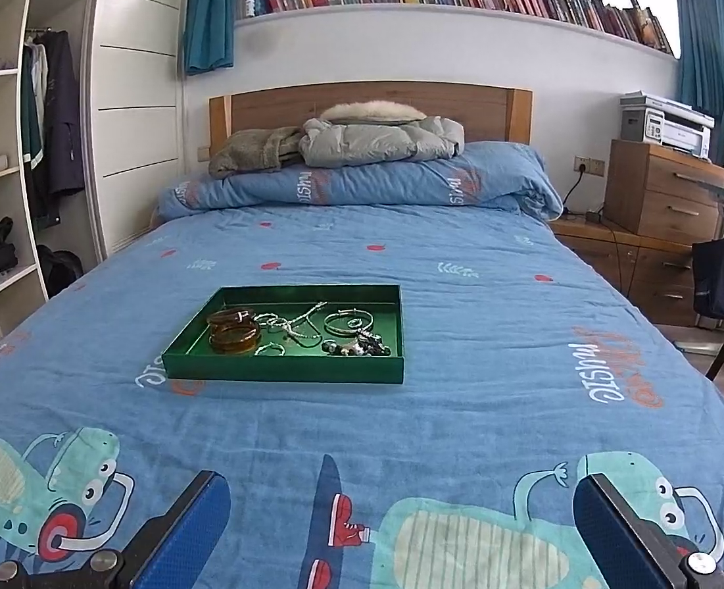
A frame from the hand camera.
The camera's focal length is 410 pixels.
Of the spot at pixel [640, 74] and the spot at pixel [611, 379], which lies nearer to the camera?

the spot at pixel [611, 379]

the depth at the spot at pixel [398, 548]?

around 257 millimeters

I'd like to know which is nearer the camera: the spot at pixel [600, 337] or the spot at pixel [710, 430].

the spot at pixel [710, 430]

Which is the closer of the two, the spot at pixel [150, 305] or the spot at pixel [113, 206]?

the spot at pixel [150, 305]

